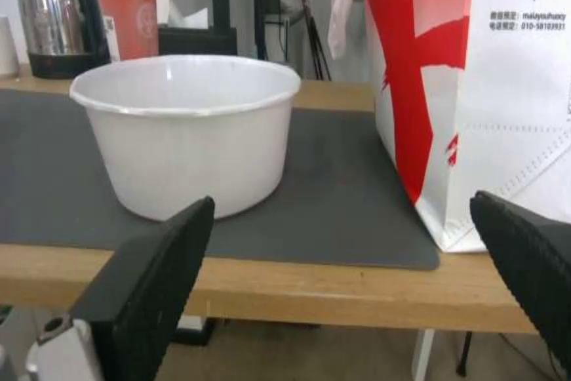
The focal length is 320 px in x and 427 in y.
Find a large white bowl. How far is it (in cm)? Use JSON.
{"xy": [187, 130], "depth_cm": 26.7}
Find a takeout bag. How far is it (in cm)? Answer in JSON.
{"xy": [511, 78], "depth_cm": 25.8}
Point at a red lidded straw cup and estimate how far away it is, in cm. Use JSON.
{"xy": [127, 7], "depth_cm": 44.6}
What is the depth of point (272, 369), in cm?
120.3
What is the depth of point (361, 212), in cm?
34.7
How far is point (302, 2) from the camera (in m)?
2.937
